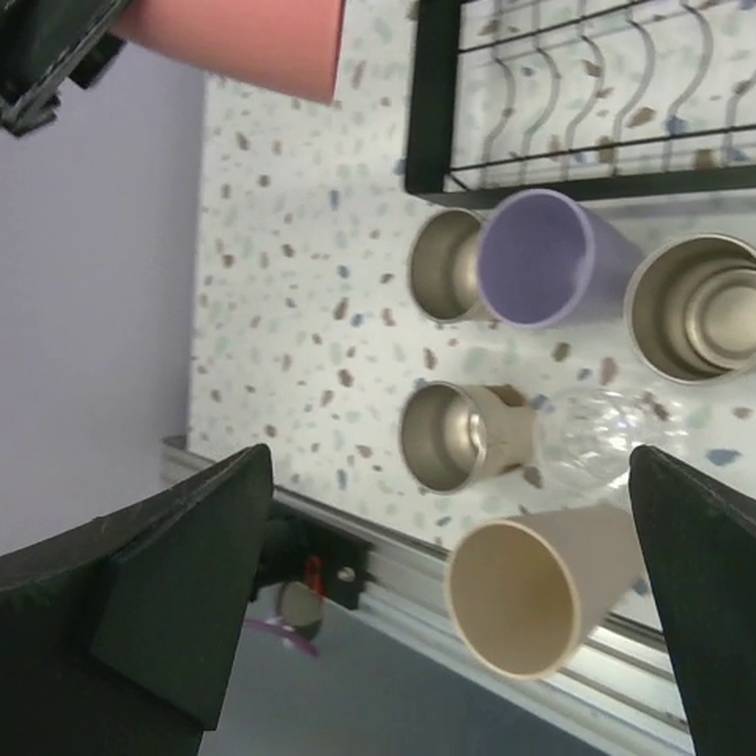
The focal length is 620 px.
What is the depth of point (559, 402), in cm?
46.0
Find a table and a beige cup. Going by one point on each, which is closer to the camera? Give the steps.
Table: at (285, 237), depth ≈ 65.6 cm
Beige cup: at (518, 596), depth ≈ 38.8 cm
Depths: 38.8 < 65.6
Closer: beige cup
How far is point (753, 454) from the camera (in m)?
0.378
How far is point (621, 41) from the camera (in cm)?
42.3
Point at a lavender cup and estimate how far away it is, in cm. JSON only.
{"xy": [537, 257], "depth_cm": 39.7}
